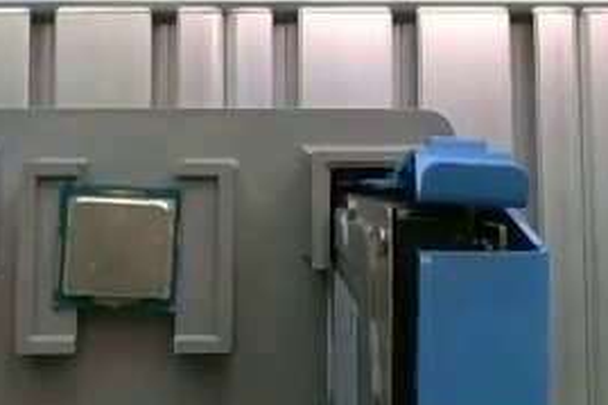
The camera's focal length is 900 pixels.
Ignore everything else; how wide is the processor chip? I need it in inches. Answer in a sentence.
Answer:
The width of the processor chip is 1.3 inches.
